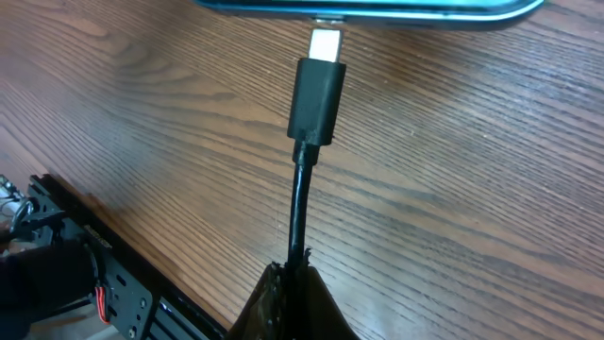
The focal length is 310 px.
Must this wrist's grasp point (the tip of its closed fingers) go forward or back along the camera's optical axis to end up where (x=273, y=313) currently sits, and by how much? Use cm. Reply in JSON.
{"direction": "back", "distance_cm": 3.1}

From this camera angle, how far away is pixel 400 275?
216 millimetres

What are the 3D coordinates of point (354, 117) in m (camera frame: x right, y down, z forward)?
(0.040, -0.037, 0.221)

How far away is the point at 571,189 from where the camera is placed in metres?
0.171

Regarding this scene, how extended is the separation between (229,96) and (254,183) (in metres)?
0.079

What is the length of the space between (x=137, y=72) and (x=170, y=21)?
0.215 feet

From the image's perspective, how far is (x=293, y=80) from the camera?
23.9cm

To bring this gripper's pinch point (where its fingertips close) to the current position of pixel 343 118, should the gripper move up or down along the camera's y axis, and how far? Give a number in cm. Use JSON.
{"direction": "up", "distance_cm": 7.2}

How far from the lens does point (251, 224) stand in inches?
10.55

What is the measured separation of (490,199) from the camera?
18.9 centimetres

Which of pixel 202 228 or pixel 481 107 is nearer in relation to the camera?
pixel 481 107

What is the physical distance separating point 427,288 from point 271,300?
0.579 feet

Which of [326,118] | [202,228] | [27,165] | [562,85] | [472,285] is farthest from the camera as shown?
[27,165]

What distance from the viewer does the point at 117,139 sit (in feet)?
1.105

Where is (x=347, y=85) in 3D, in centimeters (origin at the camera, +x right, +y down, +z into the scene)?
(3.5, -6.0, 22.1)

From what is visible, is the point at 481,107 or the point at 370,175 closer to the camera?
the point at 481,107

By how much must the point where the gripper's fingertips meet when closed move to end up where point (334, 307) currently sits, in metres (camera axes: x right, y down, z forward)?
(0.008, -0.005, -0.028)

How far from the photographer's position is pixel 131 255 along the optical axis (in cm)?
32.9

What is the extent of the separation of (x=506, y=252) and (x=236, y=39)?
0.253 meters

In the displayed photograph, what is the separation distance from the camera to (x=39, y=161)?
0.413 meters

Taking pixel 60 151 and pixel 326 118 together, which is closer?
pixel 326 118

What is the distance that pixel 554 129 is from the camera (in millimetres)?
172

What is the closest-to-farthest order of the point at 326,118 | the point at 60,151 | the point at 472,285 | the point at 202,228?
the point at 326,118 → the point at 472,285 → the point at 202,228 → the point at 60,151

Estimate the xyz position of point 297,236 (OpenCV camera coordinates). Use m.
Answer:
(0.000, 0.019, 0.088)

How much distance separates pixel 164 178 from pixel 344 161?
0.190 metres

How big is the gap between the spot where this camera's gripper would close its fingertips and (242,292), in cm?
20.7

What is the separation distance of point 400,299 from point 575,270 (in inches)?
4.03
